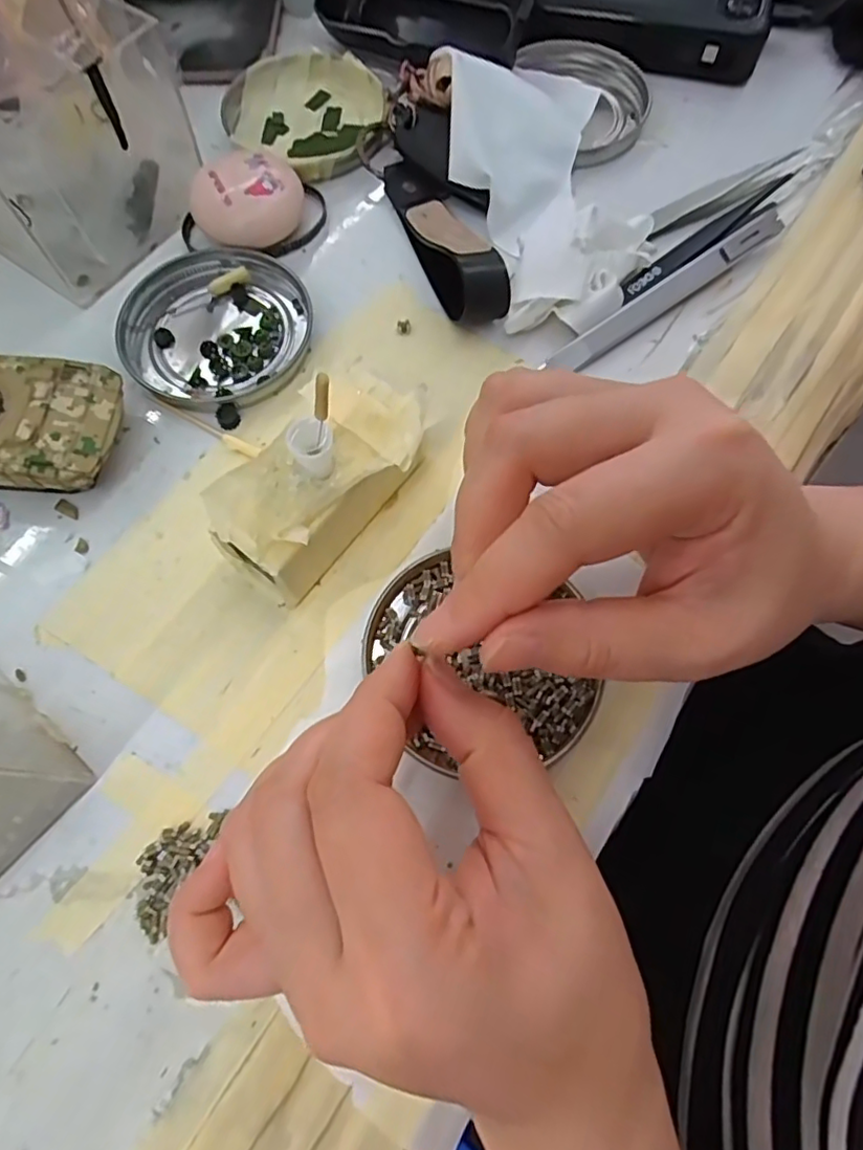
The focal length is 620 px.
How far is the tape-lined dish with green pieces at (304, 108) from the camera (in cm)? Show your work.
Edges: (220, 114), (386, 114)
True size ≈ 8.2 cm
Size in the image = 386 − 220 = 166 px
Depth = focal length × true size / size in the image = 620 × 8.2 / 166 = 30.6 cm
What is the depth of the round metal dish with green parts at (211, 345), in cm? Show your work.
Edges: (115, 331), (311, 331)
True size ≈ 8.3 cm
Size in the image = 311 − 115 = 196 px
Depth = focal length × true size / size in the image = 620 × 8.3 / 196 = 26.3 cm
